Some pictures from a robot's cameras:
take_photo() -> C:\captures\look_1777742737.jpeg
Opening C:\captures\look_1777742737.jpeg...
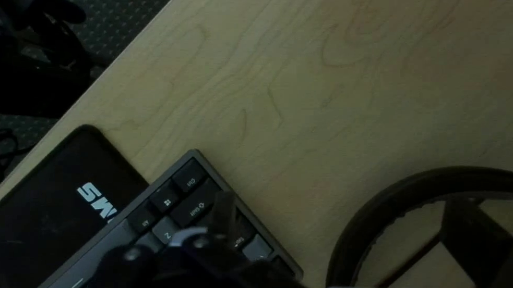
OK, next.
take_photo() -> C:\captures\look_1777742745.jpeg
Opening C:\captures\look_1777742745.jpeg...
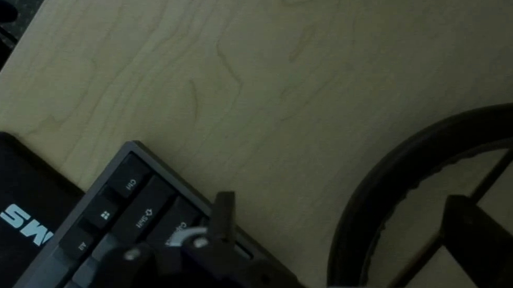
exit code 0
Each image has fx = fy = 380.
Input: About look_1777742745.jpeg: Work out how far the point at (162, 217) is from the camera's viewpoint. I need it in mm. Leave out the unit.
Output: 224
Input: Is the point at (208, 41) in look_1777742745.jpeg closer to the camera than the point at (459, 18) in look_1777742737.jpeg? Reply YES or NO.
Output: YES
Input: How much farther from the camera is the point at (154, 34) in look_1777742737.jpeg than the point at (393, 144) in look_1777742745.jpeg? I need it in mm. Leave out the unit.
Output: 84
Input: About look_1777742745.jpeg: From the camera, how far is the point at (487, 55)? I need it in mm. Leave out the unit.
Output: 231
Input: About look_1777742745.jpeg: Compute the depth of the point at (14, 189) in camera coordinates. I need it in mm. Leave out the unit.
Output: 256
